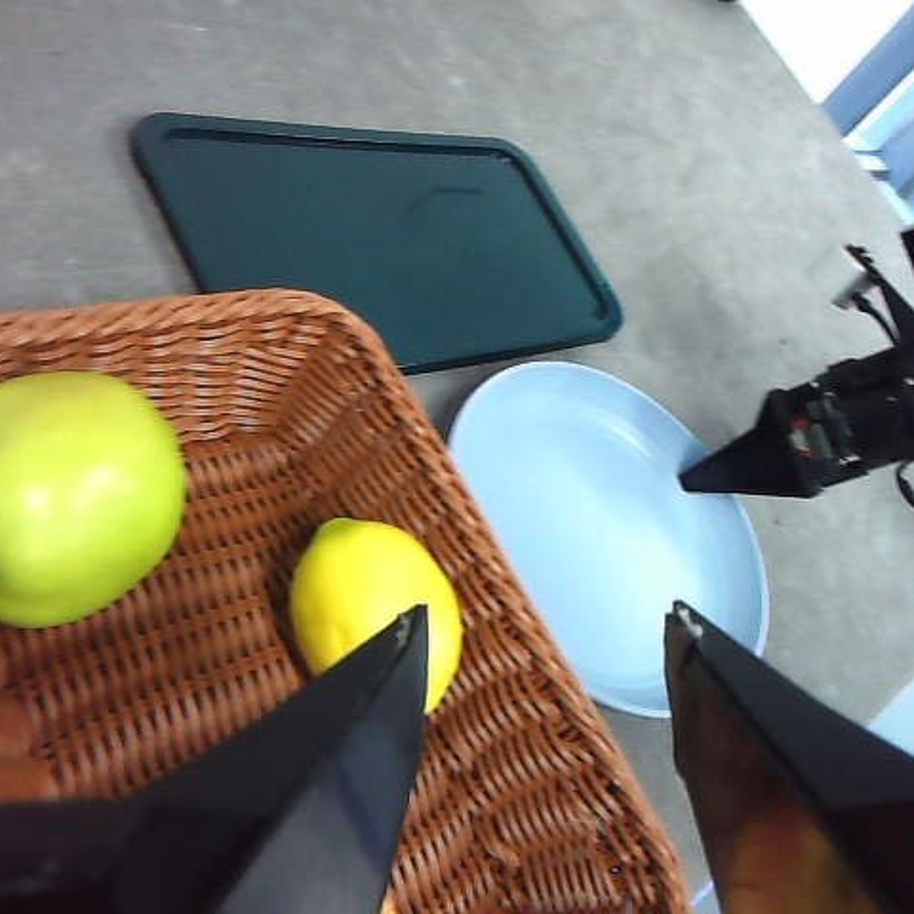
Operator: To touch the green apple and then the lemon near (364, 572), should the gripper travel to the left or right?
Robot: Right.
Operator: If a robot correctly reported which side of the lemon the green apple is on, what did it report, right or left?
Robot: Left.
